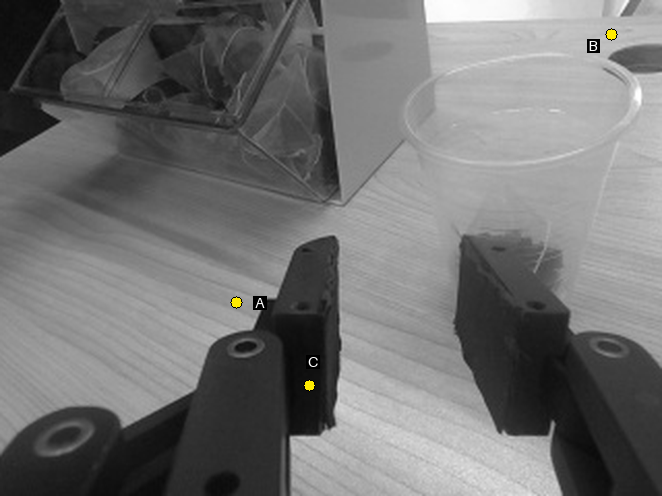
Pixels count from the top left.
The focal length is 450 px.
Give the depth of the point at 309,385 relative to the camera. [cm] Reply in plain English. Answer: Looks like 7.8 centimetres.
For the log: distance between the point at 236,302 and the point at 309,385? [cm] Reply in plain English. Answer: Just about 16.4 centimetres.
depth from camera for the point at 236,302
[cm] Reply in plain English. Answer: It's about 23.6 centimetres away.
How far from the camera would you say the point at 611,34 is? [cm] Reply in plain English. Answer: 35.2 centimetres, roughly.
